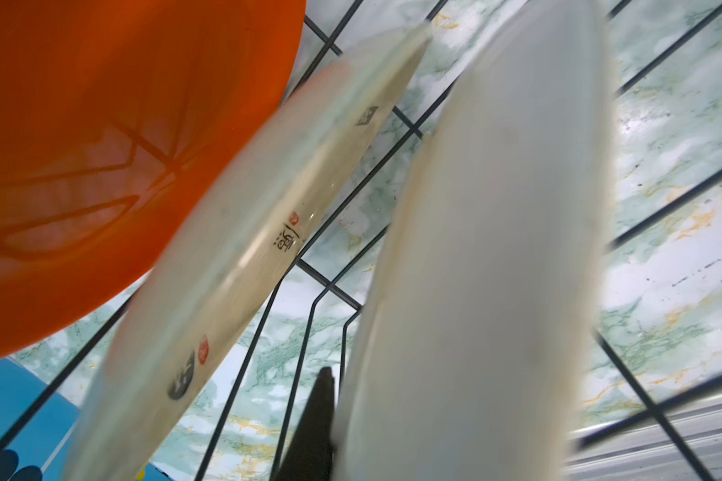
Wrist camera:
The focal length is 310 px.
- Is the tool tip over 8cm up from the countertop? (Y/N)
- Y
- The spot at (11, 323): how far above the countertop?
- Its height is 11.5cm.
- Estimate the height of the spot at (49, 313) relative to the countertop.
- Its height is 10.7cm.
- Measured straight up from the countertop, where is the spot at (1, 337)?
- It's 11.8cm up.
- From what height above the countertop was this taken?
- It's 17.1cm up.
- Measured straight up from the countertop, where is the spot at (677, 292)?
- Its height is 0.0cm.
